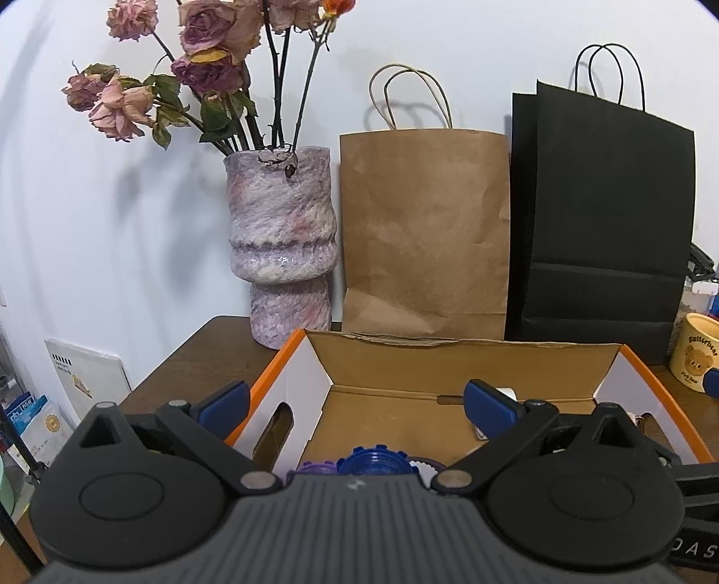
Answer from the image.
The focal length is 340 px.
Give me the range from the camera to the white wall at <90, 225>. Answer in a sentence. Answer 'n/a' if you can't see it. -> The white wall at <90, 225> sits about 52.9 centimetres away.
